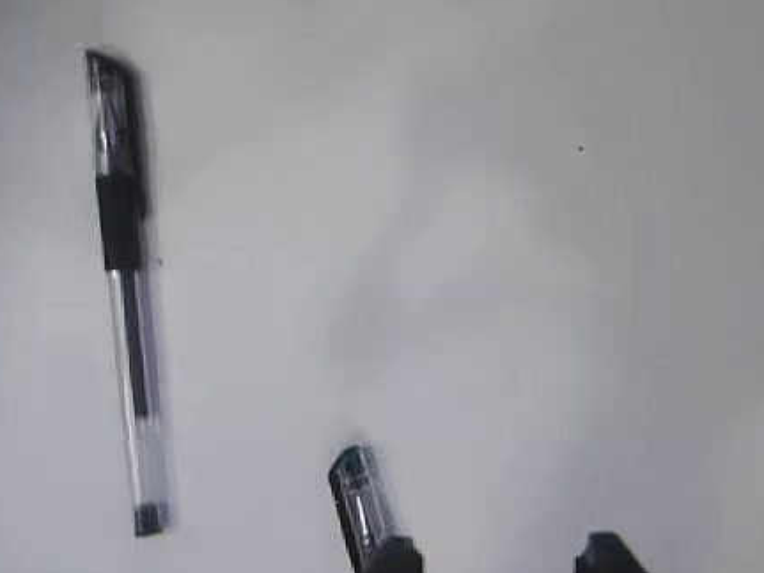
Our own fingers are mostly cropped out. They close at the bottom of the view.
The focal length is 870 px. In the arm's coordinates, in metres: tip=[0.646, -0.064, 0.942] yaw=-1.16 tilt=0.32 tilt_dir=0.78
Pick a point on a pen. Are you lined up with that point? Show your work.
Pen: at (116, 110)
Spot straight below the gripper: (542, 400)
Gap right in the picture ≈ -0.131 m
Gap up in the picture ≈ 0.088 m
Picture right, in the arm's axes = (cos(yaw), sin(yaw)) = (cos(-1.16), sin(-1.16)) = (0.399, -0.917)
Picture up, in the arm's axes = (-sin(yaw), cos(yaw)) = (0.917, 0.399)
Move = gap right × picture right + gap up × picture up = -0.131 × (0.399, -0.917) + 0.088 × (0.917, 0.399) = (0.028, 0.155) m
New position = tip + move = (0.646, -0.064) + (0.028, 0.155) = (0.674, 0.091) m
Distance to move = √(0.028² + 0.155²) = 0.158 m
Lined up (within 0.02 m)? 0.158 ≥ 0.02, so no
